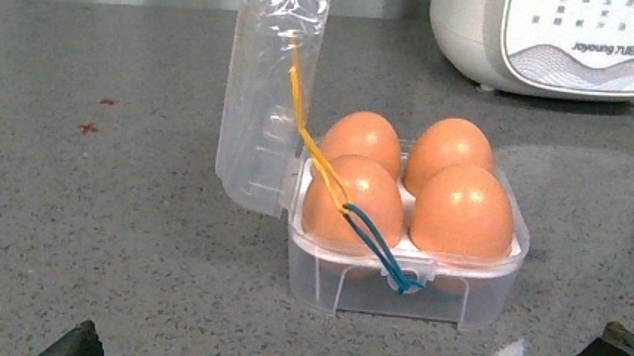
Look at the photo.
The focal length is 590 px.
Q1. Tell me the width of the orange-brown egg at pixel <463, 209> in the real world.
A1. Something like 3.8 centimeters.

Q2. How far do you reckon the box at pixel <263, 165> is from the orange-brown egg at pixel <463, 209>?
A2. Estimated: 8.0 centimeters.

